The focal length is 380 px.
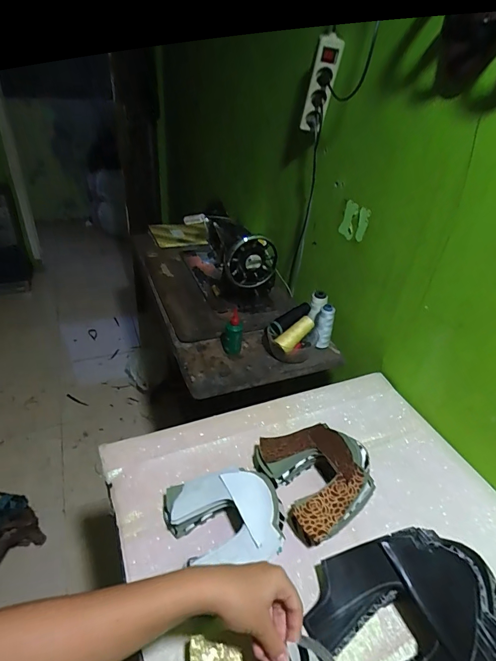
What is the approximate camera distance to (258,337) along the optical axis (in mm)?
960

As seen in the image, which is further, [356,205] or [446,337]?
[356,205]

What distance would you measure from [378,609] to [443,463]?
301mm

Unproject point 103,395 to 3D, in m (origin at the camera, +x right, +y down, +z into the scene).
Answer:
(-0.664, 0.297, 1.753)

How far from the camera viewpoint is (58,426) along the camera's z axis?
1.563 m

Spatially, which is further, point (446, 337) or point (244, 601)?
point (446, 337)

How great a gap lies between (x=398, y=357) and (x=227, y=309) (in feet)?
1.432

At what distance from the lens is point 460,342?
2.184 ft

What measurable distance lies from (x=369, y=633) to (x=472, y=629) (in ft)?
0.397

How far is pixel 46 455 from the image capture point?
4.795 ft

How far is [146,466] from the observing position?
64.2 cm

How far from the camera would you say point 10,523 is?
103.9 centimetres

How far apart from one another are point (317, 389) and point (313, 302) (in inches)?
9.14

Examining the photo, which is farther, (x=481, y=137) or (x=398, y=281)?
(x=398, y=281)

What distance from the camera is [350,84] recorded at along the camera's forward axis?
31.49 inches

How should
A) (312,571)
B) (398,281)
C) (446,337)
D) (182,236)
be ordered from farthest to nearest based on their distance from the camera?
(182,236) → (398,281) → (446,337) → (312,571)

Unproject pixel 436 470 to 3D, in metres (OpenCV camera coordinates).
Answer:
(0.338, 0.250, 0.684)

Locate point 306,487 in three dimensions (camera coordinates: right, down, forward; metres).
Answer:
(0.101, 0.271, 0.658)

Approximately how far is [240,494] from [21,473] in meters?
1.192

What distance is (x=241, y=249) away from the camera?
2.916 feet

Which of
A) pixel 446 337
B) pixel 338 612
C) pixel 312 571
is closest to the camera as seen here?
pixel 338 612

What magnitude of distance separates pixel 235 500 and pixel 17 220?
220.0 centimetres

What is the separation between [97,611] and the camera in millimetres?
324
